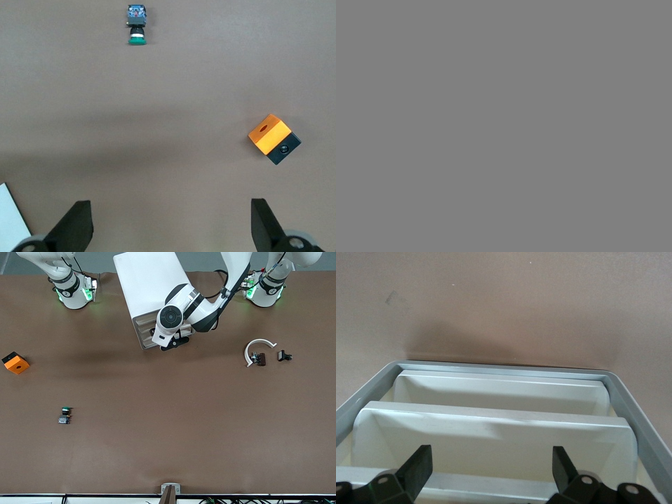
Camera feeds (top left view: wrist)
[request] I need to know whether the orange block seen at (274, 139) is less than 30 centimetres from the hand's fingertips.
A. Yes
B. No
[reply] B
